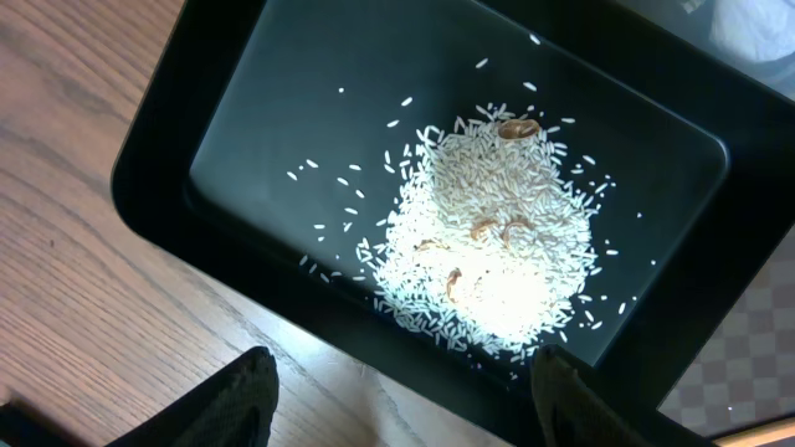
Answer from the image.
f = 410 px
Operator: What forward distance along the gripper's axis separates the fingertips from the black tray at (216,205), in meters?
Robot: Around 0.134 m
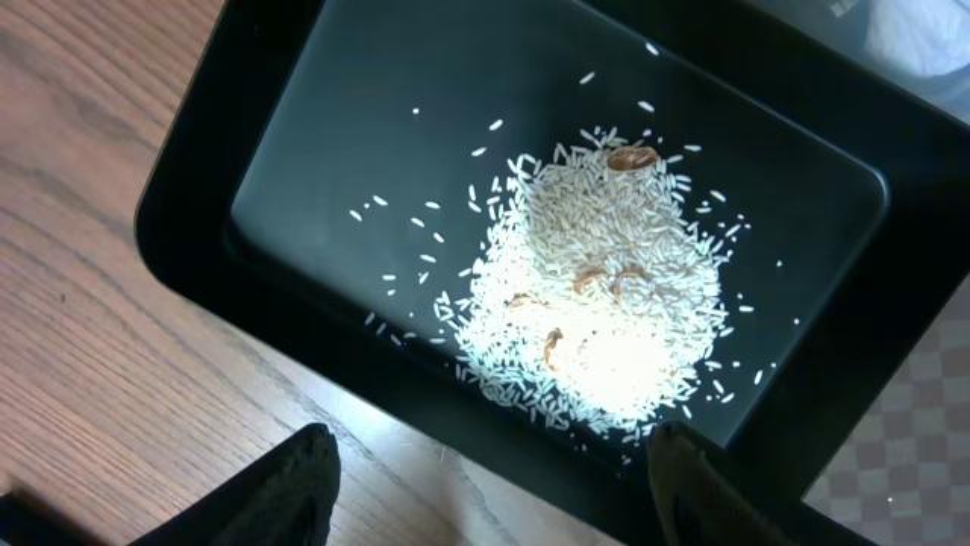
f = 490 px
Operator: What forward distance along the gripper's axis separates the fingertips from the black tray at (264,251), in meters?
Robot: Around 0.134 m
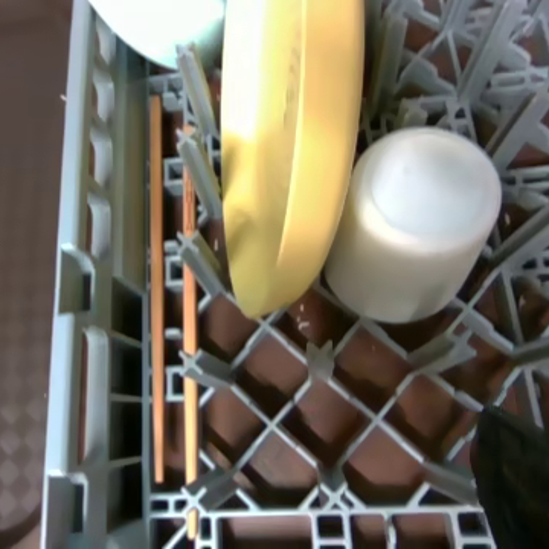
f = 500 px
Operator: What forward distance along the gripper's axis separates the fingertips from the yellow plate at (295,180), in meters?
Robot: Around 0.063 m
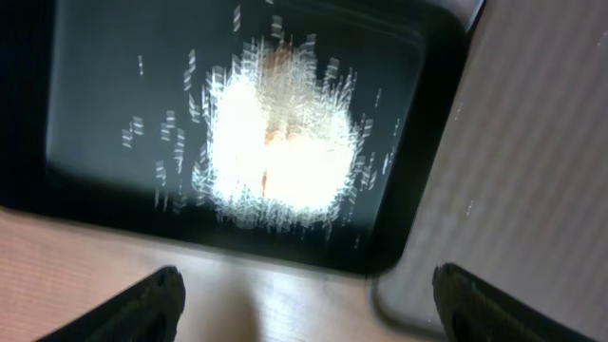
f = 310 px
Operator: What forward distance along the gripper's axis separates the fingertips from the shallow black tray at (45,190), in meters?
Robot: Around 0.114 m
